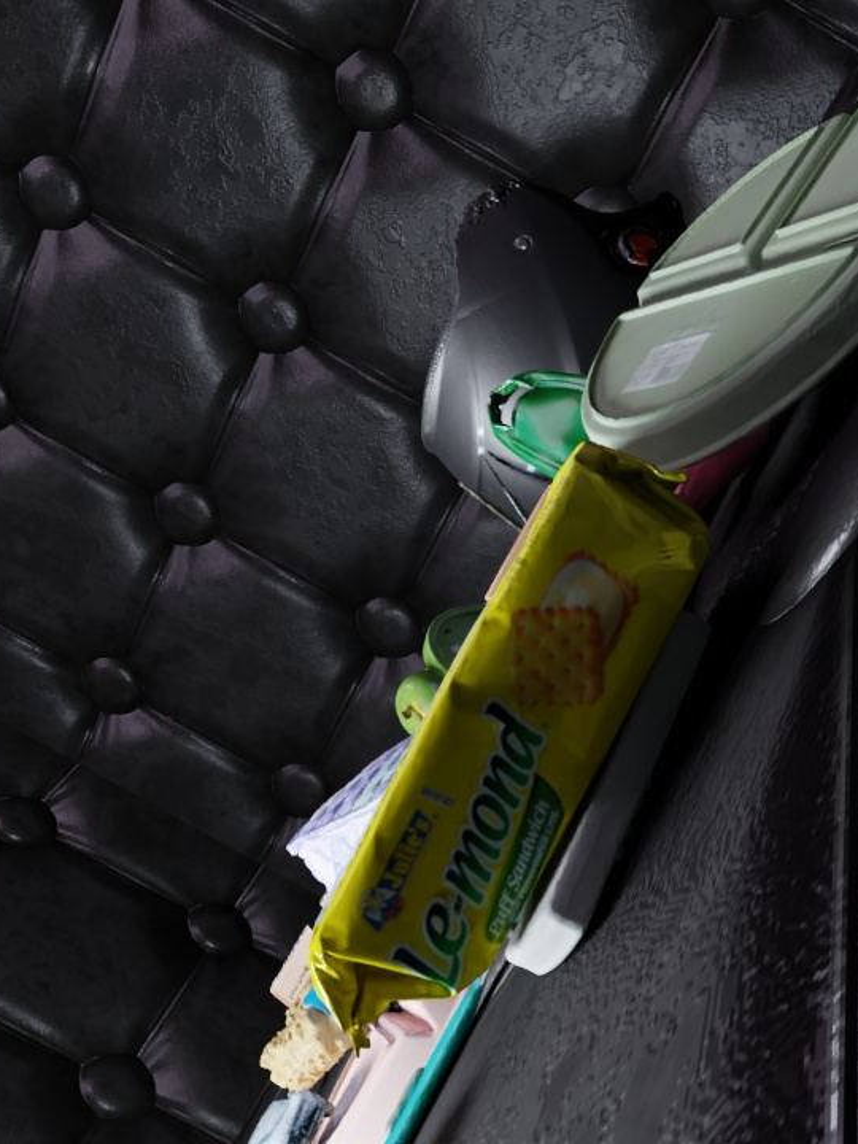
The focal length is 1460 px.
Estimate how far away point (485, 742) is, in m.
0.550
